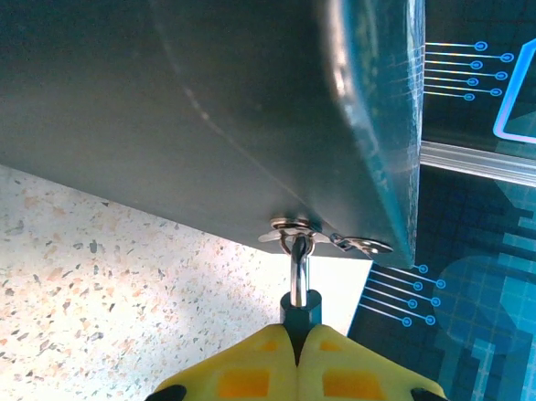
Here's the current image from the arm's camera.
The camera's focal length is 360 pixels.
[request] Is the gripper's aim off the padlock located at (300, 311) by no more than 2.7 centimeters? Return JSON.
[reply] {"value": true}
